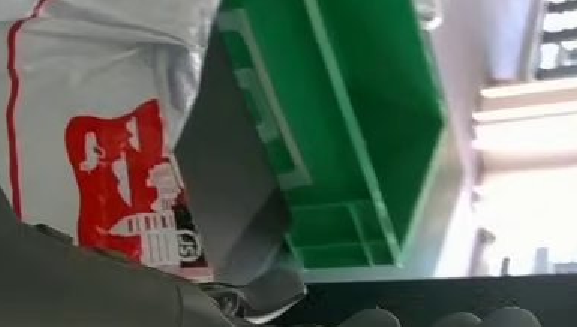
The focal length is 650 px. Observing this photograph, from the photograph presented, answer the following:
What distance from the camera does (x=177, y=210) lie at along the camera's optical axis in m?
0.360

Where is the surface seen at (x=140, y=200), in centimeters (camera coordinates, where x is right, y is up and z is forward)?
(-7.4, -1.9, 34.7)

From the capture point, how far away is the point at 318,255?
0.678m

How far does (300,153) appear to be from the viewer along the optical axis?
637 millimetres

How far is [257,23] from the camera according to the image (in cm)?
57.1

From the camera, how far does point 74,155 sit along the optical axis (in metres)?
0.341

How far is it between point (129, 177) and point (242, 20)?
0.860 ft

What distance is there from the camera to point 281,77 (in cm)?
59.8

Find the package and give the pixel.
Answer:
(98, 81)

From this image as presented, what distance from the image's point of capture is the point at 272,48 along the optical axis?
0.584 metres

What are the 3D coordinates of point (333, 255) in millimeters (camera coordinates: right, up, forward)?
(49, -96, 675)

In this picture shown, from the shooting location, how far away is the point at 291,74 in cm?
59.4
